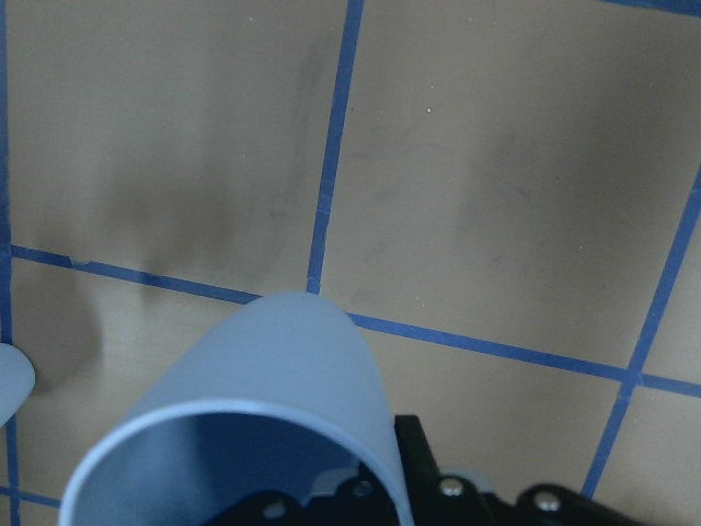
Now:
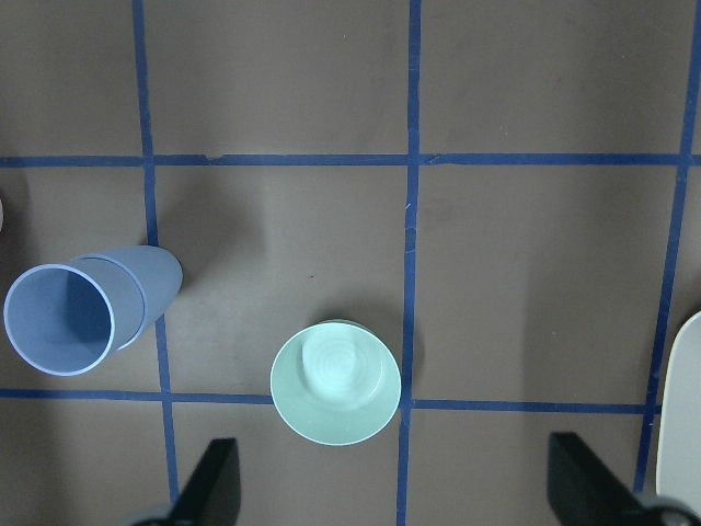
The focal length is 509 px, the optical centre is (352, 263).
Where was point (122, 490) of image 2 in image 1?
out of view
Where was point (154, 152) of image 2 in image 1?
[13, 243]
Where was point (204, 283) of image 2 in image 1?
[60, 391]
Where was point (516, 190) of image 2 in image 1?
[425, 369]
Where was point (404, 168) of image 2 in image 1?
hidden
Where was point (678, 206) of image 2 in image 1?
[614, 426]
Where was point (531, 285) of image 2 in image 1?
hidden
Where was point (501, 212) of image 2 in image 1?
[403, 389]
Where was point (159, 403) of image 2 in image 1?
[7, 498]
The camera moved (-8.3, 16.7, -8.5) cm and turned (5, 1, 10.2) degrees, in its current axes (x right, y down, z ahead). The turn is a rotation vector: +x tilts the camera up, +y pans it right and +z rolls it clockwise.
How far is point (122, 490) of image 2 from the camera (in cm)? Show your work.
In image 1: out of view, so can't triangulate
Depth: about 54.9 cm
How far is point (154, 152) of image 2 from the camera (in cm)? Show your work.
In image 1: (13, 243)
Lens distortion: small
With the camera's turn undone = (13, 243) rotated by (-5, -1, -10.2) degrees = (4, 349)
Parallax in y = 349 - 152 = 197 px
Pixels from centre = 349 - 263 = 86 px
Depth = (focal length * move down - pixels from centre * move ahead) / parallax = (509 * 16.7 - 86 * (-8.5)) / 197 = (8500.3 - (-731)) / 197 = 9231.3 / 197 = 46.9 cm
